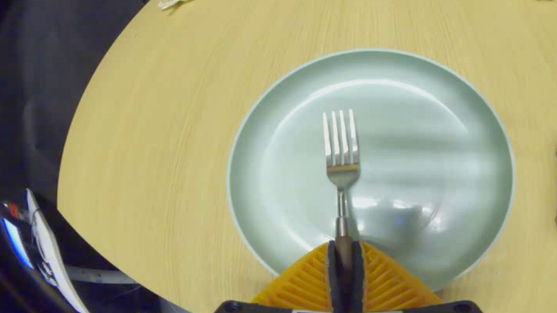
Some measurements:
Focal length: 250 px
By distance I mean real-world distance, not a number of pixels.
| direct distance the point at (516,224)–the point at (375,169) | 4.9 in |
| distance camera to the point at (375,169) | 6.5 in |
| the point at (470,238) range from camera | 4.7 in |
